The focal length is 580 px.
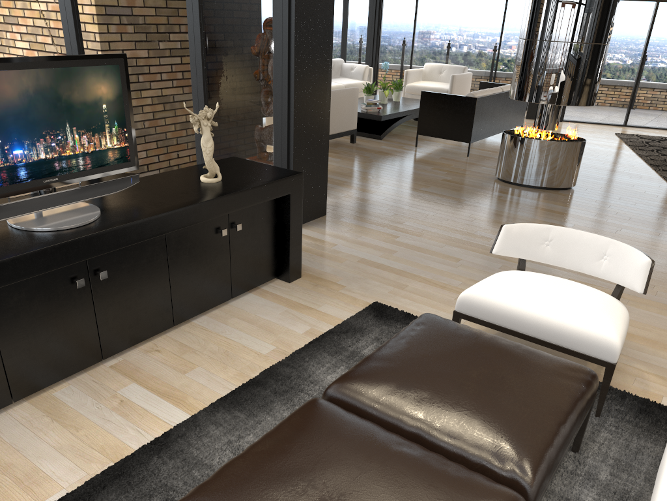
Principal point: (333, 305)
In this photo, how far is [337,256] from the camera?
4.40 meters

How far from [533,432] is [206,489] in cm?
107

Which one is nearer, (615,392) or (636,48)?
(615,392)

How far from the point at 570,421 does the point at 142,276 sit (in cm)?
214

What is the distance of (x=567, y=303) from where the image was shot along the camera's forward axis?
2.81m

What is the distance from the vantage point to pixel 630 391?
9.73 feet

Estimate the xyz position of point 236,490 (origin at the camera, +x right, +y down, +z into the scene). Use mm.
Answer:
(-271, 517, 1612)

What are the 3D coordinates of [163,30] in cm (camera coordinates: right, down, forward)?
(-102, -165, 346)

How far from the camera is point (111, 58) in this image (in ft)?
8.94

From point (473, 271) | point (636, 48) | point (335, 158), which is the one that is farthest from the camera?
point (636, 48)

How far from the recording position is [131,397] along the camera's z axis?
2738 mm

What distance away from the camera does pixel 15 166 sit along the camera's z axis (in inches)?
99.2

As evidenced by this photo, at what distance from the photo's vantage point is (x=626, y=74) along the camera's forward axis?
33.3 feet

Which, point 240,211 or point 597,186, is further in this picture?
point 597,186

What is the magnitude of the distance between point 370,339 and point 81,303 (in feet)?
5.02

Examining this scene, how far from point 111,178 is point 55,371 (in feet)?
3.29

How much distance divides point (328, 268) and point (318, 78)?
63.0 inches

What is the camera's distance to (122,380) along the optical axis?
2.85m

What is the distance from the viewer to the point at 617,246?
9.79ft

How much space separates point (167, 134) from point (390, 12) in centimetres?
965

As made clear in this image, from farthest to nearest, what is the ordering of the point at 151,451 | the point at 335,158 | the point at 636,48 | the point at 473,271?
1. the point at 636,48
2. the point at 335,158
3. the point at 473,271
4. the point at 151,451

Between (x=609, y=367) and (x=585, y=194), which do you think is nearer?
(x=609, y=367)

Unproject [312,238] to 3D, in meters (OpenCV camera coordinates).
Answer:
(-0.17, -0.55, 4.73)
